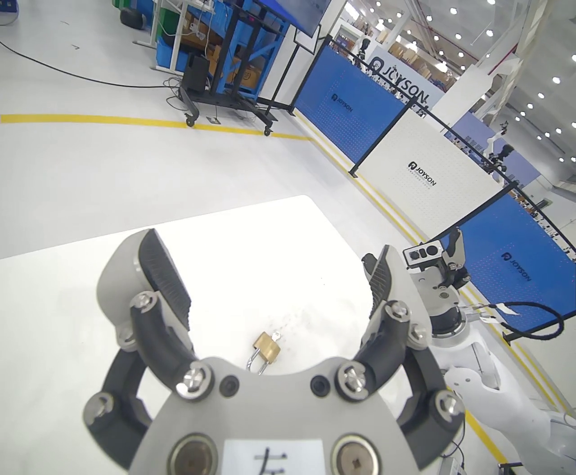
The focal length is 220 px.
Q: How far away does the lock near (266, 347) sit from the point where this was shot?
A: Roughly 14.9 inches
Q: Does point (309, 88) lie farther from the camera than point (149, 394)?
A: Yes
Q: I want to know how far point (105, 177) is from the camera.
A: Roughly 47.2 inches
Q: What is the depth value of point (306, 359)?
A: Roughly 16.4 inches
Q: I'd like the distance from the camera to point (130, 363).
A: Roughly 2.9 inches
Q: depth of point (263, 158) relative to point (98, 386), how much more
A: Roughly 76.7 inches
